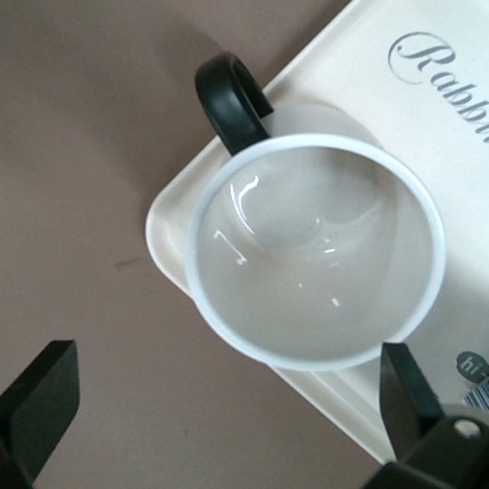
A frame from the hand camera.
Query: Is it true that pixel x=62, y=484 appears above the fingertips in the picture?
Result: no
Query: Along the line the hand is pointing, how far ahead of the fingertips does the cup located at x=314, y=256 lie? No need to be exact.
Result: 0.12m
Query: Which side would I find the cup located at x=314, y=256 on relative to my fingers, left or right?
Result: right
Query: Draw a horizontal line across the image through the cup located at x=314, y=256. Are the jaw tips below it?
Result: yes
